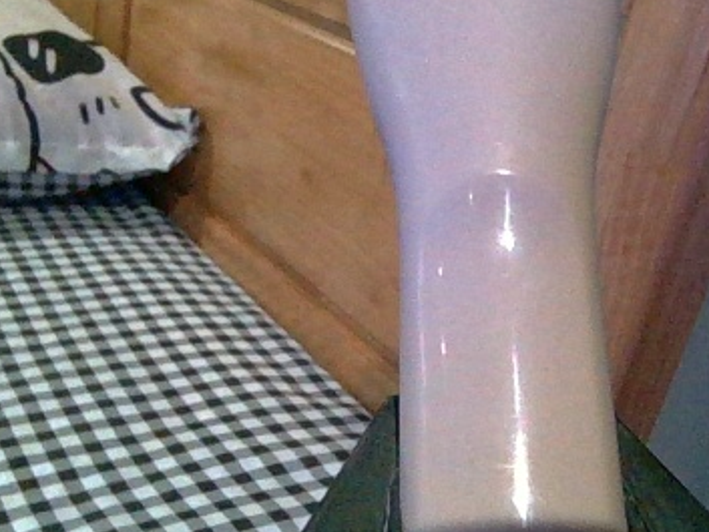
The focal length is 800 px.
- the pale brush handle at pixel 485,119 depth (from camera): 89 mm.
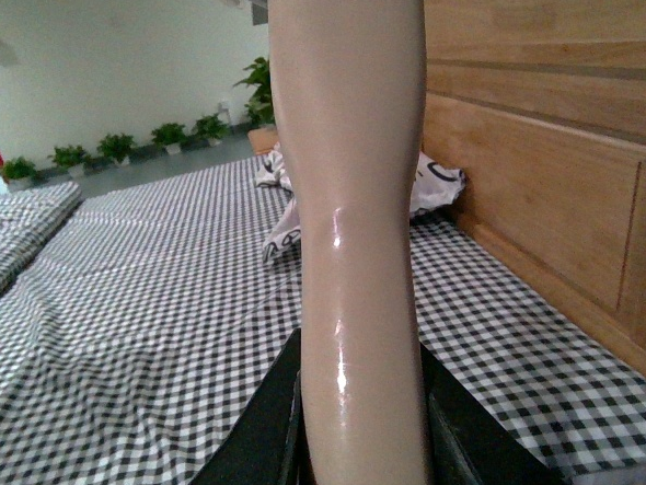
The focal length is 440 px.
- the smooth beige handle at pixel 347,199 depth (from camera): 90 mm.
